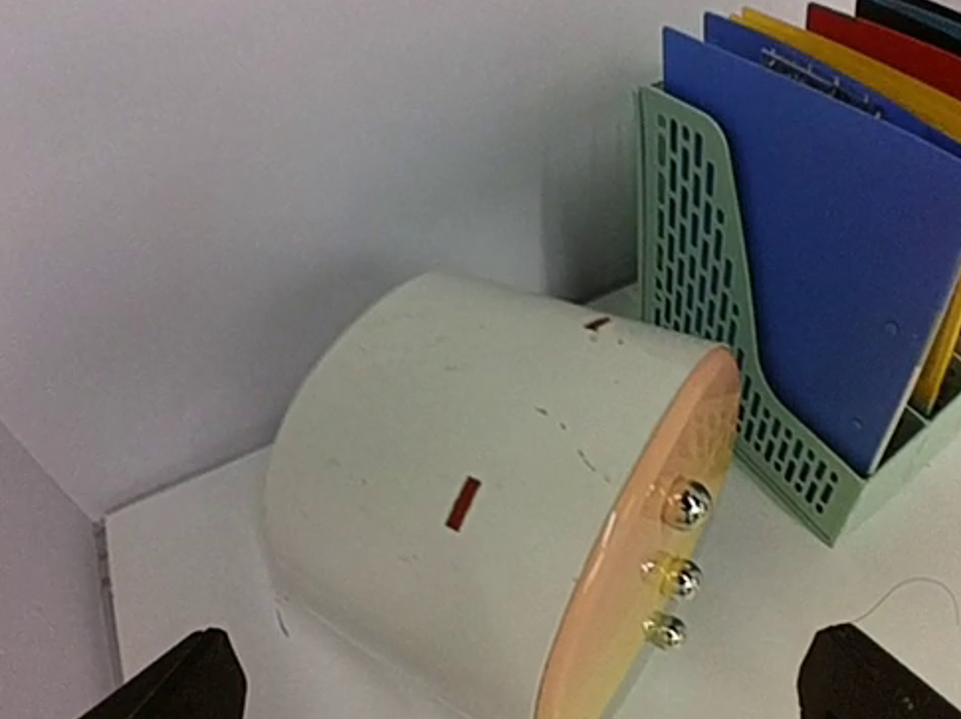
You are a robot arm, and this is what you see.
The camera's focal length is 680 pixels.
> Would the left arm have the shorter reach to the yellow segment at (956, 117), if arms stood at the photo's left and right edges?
no
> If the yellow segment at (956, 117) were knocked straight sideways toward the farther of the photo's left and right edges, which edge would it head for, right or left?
left
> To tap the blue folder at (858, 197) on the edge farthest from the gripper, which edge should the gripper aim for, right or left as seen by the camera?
right
